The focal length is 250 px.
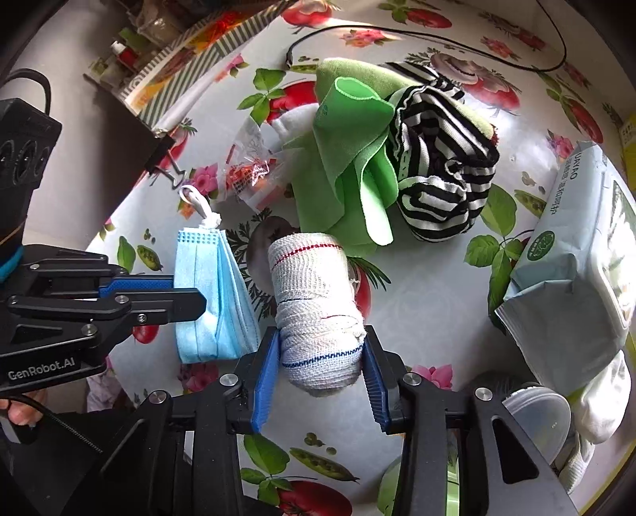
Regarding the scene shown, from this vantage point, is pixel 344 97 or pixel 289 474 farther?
pixel 289 474

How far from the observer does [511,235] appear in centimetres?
12.9

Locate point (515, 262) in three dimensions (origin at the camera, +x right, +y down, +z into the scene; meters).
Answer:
(0.135, -0.005, 0.127)

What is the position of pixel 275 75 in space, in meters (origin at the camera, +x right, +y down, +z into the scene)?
(-0.045, -0.208, 0.197)

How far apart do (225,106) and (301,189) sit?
16.3 cm

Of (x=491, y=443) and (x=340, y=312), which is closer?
(x=491, y=443)

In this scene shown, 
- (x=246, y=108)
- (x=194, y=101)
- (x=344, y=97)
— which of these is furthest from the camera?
(x=194, y=101)

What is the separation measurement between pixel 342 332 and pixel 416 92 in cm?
11.9

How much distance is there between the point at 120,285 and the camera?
0.328 ft

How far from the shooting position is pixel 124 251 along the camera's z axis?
22.0 centimetres

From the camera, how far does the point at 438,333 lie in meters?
0.14

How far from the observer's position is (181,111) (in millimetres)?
247

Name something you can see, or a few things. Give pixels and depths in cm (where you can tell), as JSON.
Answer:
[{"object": "white bandage roll", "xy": [313, 298], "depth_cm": 11.0}, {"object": "black-and-white striped cloth", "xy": [441, 174], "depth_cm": 10.8}, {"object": "plastic lid", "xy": [536, 413]}, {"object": "green cloth", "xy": [350, 167], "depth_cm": 11.1}]

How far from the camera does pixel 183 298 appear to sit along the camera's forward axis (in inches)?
4.47

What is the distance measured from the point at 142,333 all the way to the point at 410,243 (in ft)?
0.85

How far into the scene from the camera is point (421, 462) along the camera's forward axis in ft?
0.14

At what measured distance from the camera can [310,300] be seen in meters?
0.11

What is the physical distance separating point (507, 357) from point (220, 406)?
0.17 m
